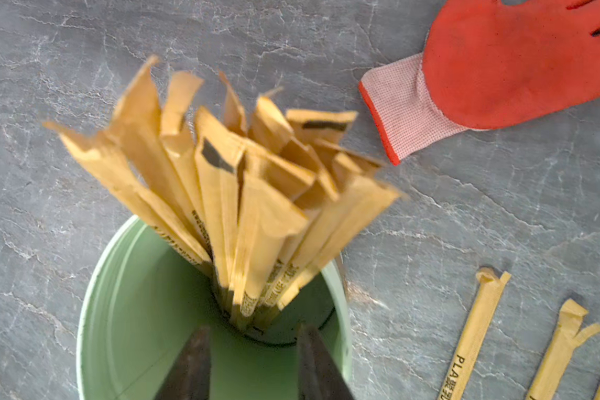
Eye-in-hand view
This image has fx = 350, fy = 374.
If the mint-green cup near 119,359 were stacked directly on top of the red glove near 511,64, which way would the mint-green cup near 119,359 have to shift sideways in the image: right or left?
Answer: Right
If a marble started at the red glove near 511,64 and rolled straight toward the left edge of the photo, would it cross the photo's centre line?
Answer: Yes
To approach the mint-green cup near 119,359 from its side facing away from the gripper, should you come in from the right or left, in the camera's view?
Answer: Left
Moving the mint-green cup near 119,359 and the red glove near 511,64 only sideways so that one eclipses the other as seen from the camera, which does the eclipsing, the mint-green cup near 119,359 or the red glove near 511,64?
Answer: The mint-green cup
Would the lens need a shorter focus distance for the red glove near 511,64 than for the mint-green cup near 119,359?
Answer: No
